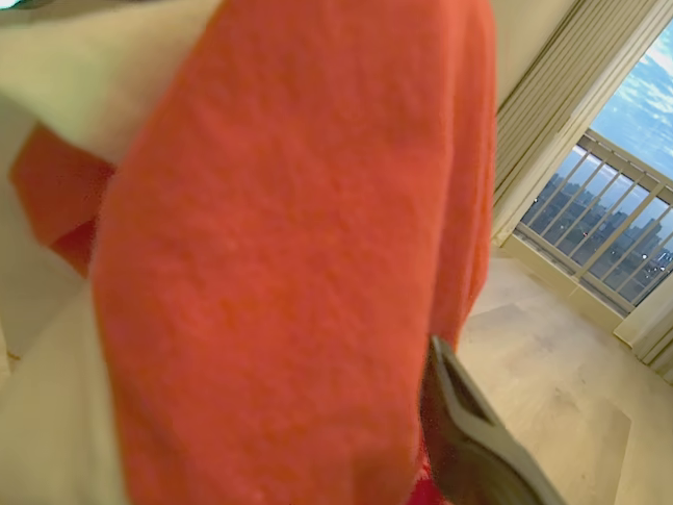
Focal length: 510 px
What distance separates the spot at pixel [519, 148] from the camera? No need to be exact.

approx. 143 inches

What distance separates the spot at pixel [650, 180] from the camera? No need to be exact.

approx. 138 inches

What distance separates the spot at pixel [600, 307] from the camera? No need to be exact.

approx. 135 inches

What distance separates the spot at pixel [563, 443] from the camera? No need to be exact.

approx. 62 inches

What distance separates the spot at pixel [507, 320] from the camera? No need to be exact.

approx. 92 inches

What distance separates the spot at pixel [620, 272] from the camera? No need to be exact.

approx. 141 inches

